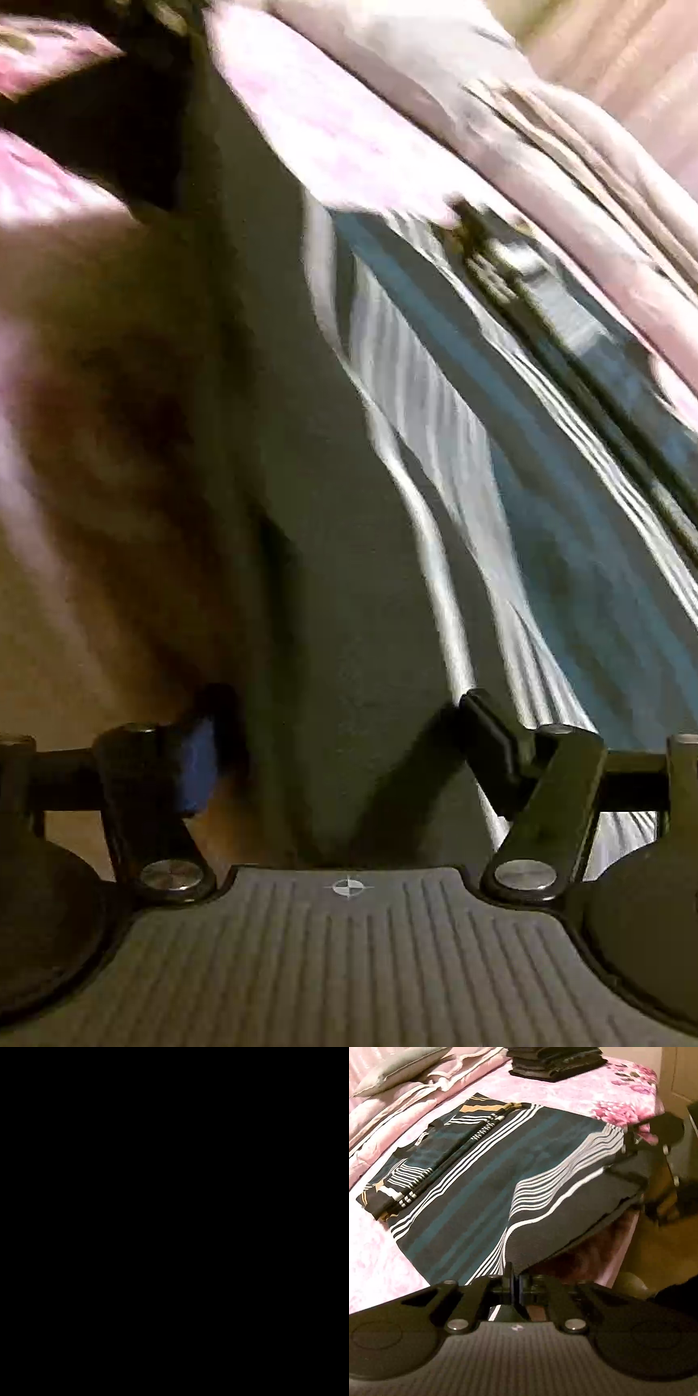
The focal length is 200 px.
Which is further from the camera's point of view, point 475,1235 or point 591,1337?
point 475,1235

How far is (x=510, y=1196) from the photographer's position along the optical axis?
12.38 inches

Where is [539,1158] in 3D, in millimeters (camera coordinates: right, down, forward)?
(30, -113, 343)

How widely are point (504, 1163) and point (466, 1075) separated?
60.9 cm

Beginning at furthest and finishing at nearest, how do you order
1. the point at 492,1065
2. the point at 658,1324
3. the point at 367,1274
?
the point at 492,1065, the point at 367,1274, the point at 658,1324

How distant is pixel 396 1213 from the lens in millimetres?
346

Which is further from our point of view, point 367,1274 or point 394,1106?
point 394,1106

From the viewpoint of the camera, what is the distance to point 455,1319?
0.06 m

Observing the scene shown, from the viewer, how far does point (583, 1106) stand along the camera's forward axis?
1.386ft

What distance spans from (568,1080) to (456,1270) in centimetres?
64.1

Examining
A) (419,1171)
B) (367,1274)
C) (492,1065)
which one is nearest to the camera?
(367,1274)

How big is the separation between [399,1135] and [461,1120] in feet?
0.91

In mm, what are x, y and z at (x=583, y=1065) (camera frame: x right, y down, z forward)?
(221, -563, 534)

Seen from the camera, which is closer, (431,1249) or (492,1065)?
(431,1249)

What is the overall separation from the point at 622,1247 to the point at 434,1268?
270 mm

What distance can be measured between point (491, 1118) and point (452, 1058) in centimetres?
50.7

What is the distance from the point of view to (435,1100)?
603 millimetres

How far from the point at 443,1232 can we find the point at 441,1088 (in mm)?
623

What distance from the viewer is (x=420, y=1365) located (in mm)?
38

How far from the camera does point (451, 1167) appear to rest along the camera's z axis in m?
0.39

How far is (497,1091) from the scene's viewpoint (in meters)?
0.57

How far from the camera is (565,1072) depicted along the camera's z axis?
52.9 centimetres

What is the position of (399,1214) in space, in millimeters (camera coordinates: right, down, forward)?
(-248, -13, 346)
